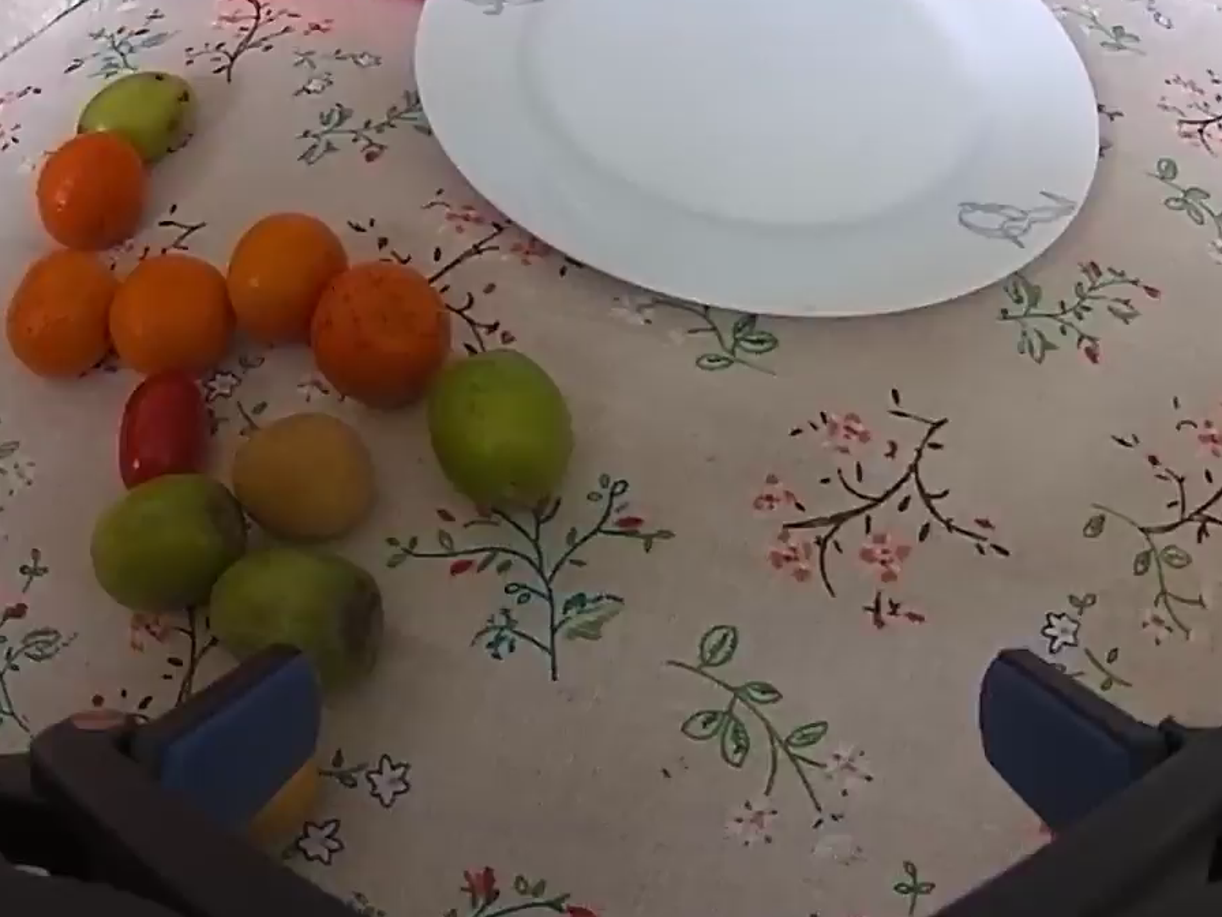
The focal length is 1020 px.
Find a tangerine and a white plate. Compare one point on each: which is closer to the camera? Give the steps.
Tangerine: pixel (378, 329), depth ≈ 21.4 cm
White plate: pixel (742, 89), depth ≈ 28.8 cm
Compare the depths: 21.4 < 28.8
Closer: tangerine
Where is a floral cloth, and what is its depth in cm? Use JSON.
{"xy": [1181, 464], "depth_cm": 23.3}
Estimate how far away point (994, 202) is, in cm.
26.2
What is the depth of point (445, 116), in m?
0.26
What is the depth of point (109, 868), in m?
0.07
